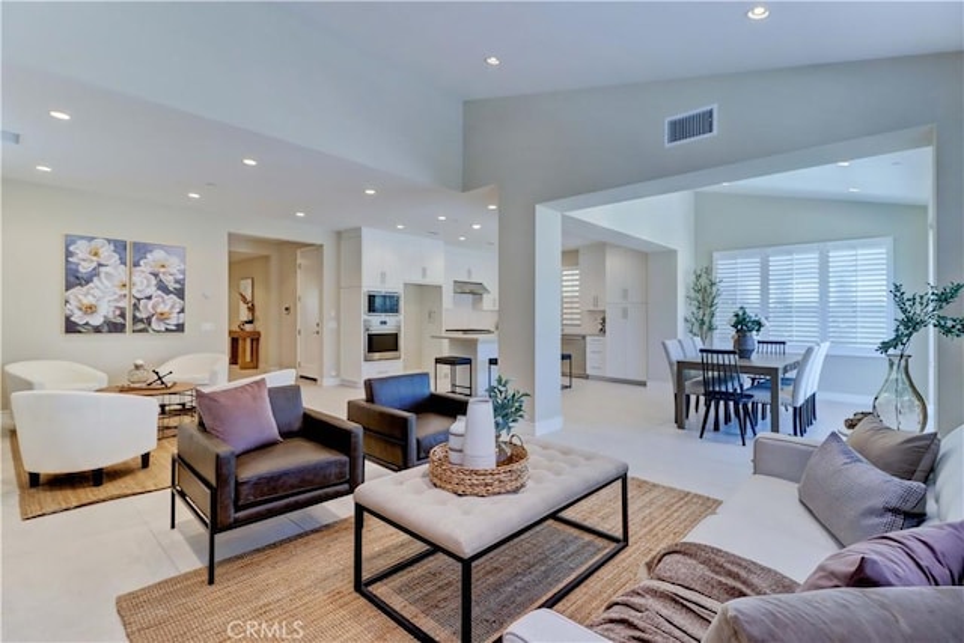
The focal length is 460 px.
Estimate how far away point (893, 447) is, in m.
1.808
